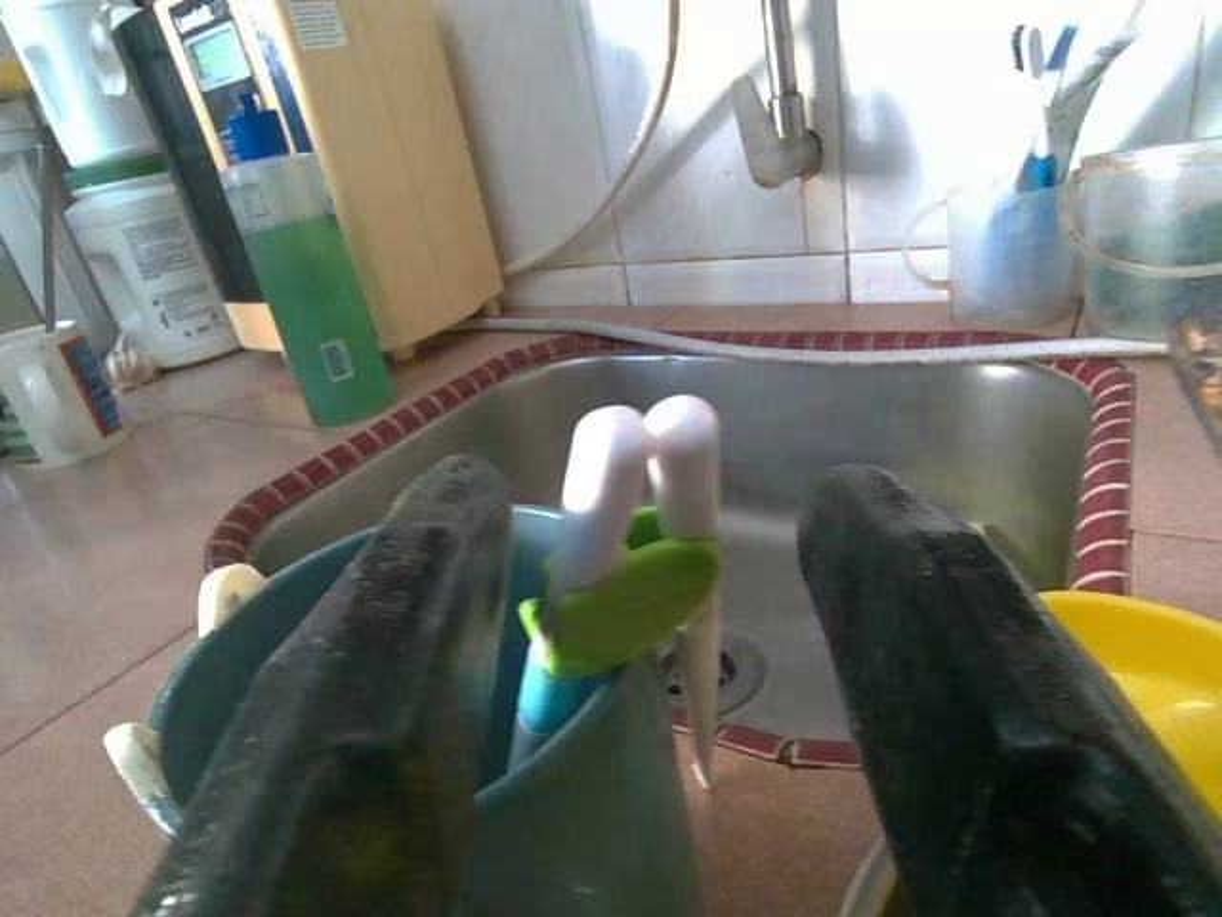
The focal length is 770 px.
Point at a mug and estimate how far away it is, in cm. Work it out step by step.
Pixel: (58, 400)
Edge pixels: (44, 329), (66, 462)
Size in pixels = sqrt((66 - 44)**2 + (462 - 329)**2) = 135 px
True size ~ 9.5 cm
Distance from the camera = focal length * true size / size in pixels = 770 * 9.5 / 135 = 54.2 cm
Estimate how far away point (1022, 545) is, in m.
0.44
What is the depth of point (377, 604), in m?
0.07
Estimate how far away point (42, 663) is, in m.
0.32
